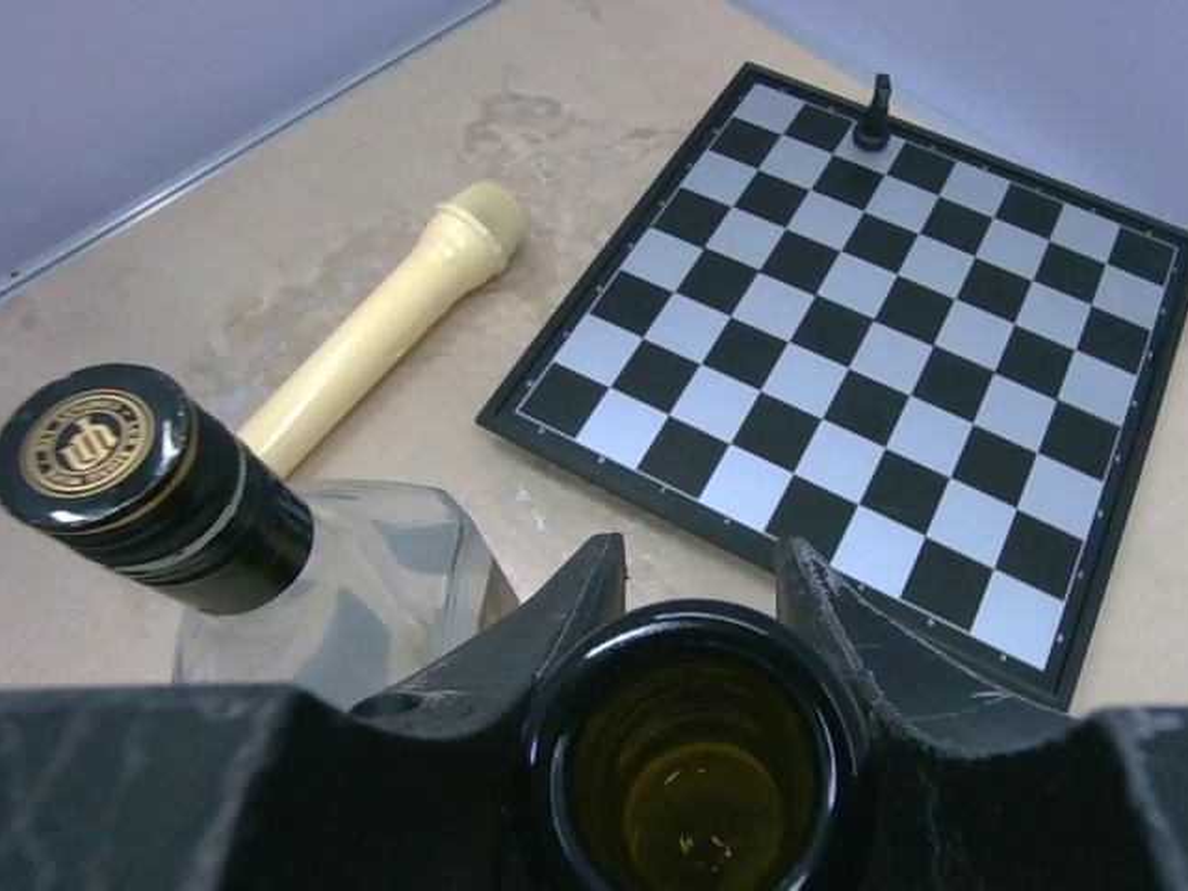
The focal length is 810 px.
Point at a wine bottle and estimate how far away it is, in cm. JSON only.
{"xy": [336, 580], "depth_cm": 17.2}
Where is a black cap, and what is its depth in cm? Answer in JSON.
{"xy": [123, 472], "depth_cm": 11.7}
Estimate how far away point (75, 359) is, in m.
0.449
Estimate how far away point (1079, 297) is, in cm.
46.2
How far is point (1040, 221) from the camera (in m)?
0.487
